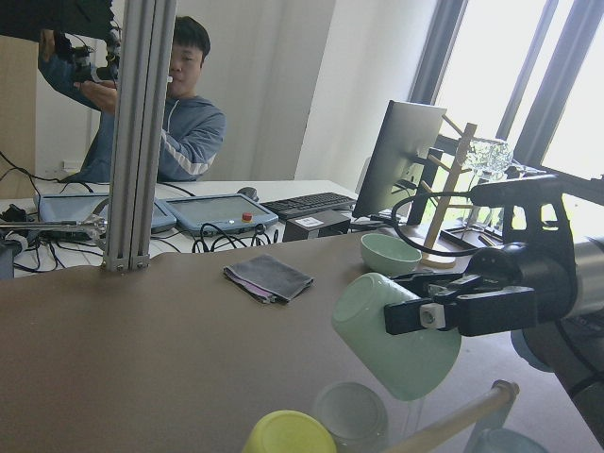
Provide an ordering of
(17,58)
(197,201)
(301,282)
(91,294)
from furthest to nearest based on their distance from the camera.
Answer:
(197,201), (17,58), (301,282), (91,294)

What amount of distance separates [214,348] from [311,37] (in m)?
2.060

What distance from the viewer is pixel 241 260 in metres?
0.850

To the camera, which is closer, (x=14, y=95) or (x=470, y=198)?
(x=470, y=198)

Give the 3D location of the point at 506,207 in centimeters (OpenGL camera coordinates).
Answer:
(18.0, 1.9, -38.8)

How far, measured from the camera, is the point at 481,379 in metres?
0.664

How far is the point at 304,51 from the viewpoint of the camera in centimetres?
233.0

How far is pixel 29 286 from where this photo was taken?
24.71 inches

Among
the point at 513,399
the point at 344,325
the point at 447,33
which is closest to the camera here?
the point at 344,325

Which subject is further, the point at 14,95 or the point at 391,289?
the point at 14,95

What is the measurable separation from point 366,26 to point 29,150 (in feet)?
6.174

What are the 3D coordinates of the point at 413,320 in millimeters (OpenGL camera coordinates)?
(79, -65, -312)

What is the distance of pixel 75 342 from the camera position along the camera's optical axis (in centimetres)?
54.7

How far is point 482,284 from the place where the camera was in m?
0.339

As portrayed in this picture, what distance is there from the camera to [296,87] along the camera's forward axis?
2.392 meters

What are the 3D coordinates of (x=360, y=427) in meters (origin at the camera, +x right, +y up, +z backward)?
(0.040, -0.139, -0.308)

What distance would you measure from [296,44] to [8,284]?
2.076 metres

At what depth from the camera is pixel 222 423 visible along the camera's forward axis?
481 mm

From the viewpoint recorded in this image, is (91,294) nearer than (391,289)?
No

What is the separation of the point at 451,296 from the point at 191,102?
1543 mm

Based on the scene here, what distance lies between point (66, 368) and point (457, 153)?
2.798 ft

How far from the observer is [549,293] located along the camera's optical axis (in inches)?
13.30

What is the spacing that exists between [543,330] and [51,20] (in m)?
1.166
